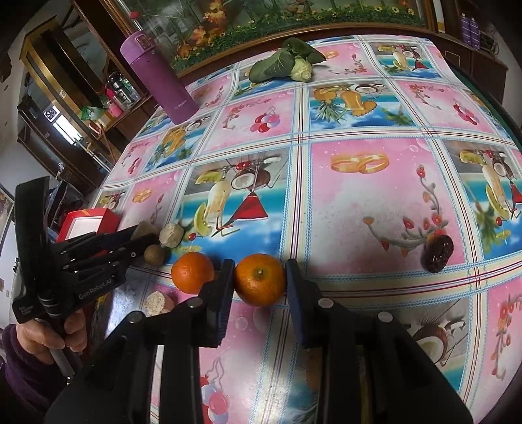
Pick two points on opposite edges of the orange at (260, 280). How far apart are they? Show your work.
Real size ≈ 3.0 cm
Edges: (260, 253), (260, 306)
Size in the image = 306 − 253 = 53 px
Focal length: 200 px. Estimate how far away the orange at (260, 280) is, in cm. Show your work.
Depth = focal length × real size / size in the image = 200 × 3.0 / 53 = 11.3 cm
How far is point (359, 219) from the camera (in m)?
0.13
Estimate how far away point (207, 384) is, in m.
0.11
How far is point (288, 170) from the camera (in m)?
0.18
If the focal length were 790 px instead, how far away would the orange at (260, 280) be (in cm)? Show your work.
Depth = focal length × real size / size in the image = 790 × 3.0 / 53 = 44.7 cm
